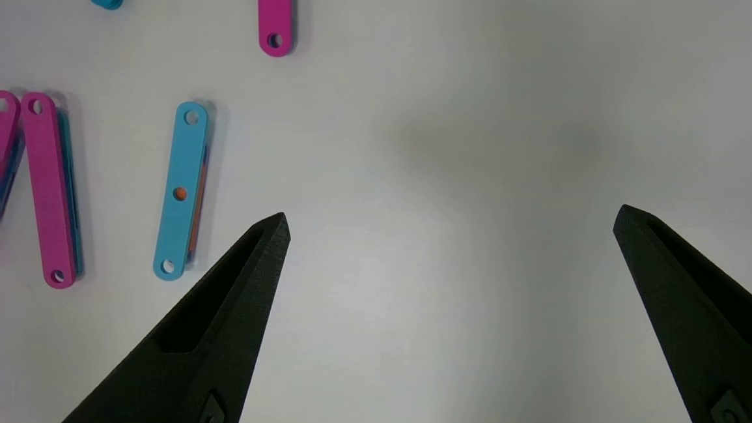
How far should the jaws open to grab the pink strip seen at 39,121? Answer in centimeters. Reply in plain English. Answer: 2.2 centimetres or so.
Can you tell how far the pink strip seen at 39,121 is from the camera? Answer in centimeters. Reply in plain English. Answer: About 27.1 centimetres.
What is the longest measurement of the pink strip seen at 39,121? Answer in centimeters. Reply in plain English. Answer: Probably 12.8 centimetres.
